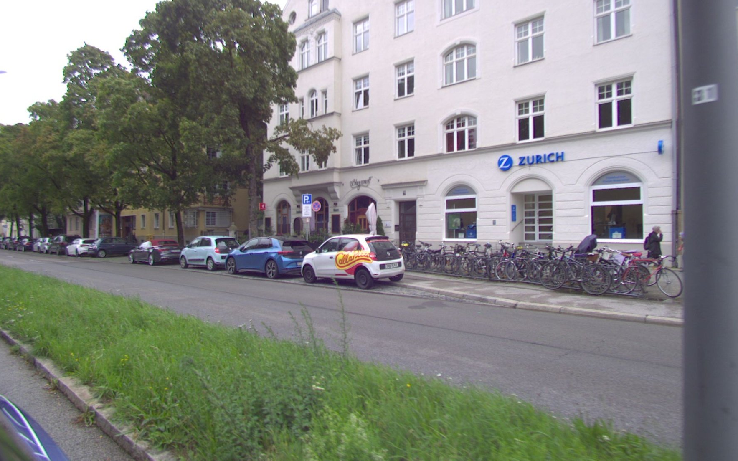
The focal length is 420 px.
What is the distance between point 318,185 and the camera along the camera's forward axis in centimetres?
2732

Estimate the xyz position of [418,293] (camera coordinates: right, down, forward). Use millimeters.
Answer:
(1356, 1679, 11525)

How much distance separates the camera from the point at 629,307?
8368 millimetres

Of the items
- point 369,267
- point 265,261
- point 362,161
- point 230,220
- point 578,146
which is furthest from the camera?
point 230,220

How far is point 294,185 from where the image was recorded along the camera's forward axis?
2896 cm

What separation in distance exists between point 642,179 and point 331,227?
55.9 feet

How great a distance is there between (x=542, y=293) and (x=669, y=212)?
29.6ft

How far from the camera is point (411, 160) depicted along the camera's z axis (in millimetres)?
22983

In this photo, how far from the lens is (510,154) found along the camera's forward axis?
1946 centimetres

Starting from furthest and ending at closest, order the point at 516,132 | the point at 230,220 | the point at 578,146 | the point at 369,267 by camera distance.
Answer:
the point at 230,220
the point at 516,132
the point at 578,146
the point at 369,267

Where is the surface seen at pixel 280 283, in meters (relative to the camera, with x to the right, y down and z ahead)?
(-3.04, 1.77, 14.26)

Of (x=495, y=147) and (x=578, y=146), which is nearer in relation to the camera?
(x=578, y=146)

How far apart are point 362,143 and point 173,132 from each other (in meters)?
10.7

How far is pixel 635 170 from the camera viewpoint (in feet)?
53.5

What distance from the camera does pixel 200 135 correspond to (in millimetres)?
18628

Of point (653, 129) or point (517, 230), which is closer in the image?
point (653, 129)

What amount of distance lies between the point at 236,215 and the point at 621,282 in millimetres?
37331

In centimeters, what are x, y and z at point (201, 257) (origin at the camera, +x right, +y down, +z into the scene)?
(-765, 118, 1882)

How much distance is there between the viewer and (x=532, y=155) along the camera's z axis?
1879 centimetres

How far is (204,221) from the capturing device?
39.1 metres

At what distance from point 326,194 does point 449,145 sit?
9075 mm

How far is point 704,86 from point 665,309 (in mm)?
8326

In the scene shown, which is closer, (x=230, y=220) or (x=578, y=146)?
(x=578, y=146)
